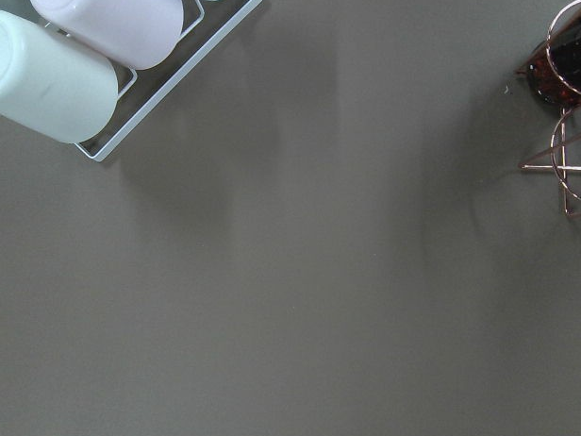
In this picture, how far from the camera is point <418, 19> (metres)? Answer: 0.419 metres
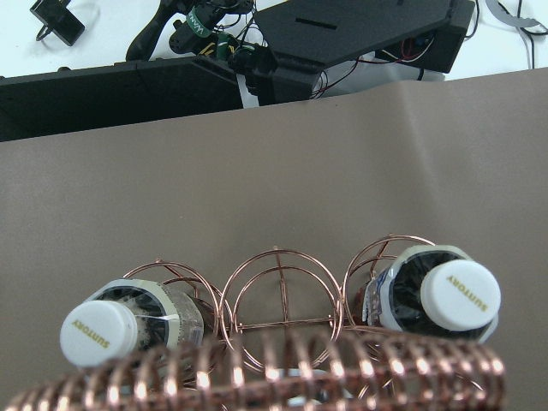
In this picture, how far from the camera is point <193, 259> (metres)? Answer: 0.412 metres
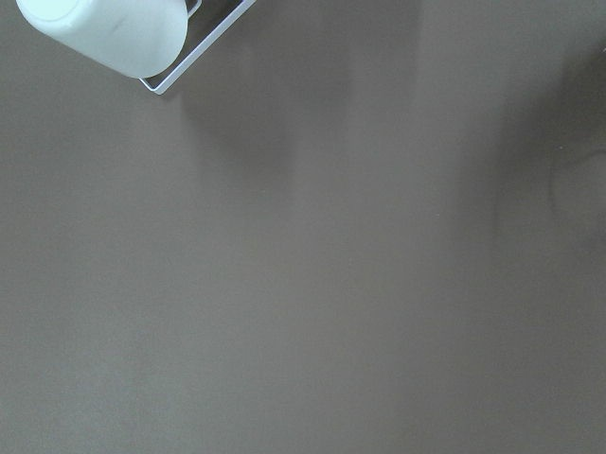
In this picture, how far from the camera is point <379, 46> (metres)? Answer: 0.380 metres
